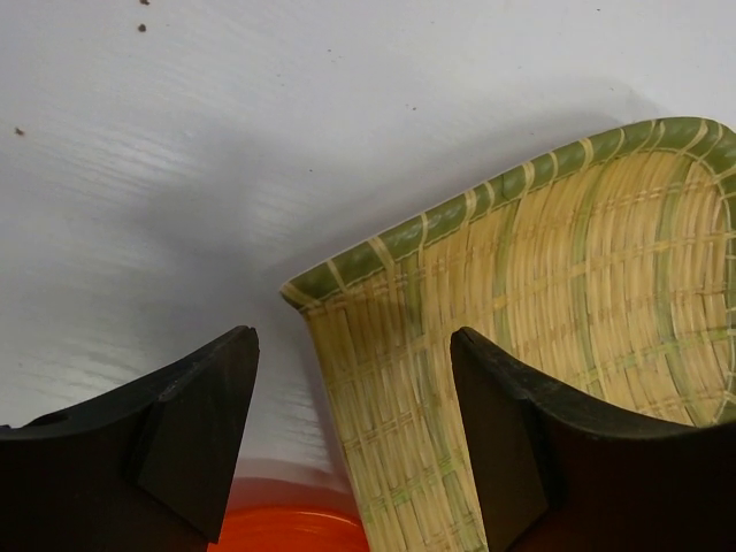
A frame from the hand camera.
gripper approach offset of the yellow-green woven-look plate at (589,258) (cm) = 4.8
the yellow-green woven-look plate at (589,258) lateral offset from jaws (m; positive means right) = 0.100
